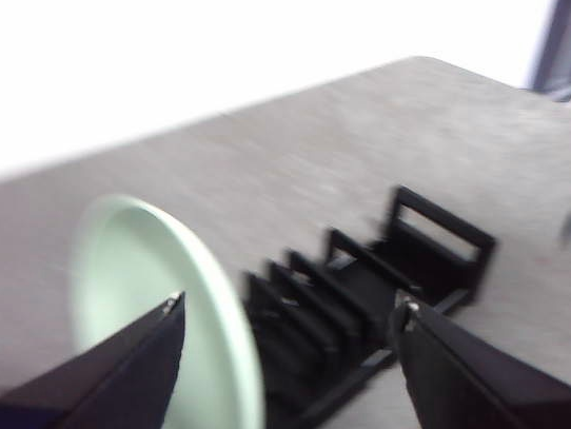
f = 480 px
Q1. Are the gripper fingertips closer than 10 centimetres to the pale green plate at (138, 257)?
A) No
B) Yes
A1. A

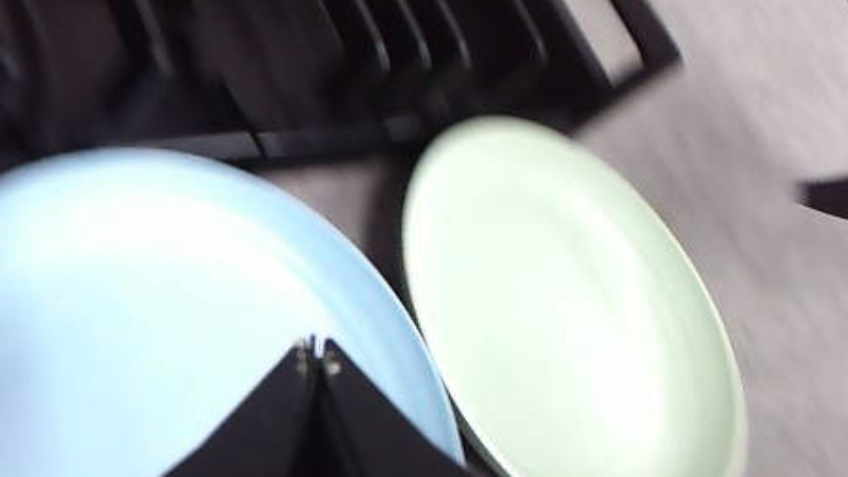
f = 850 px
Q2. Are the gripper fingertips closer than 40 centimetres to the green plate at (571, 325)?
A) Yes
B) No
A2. A

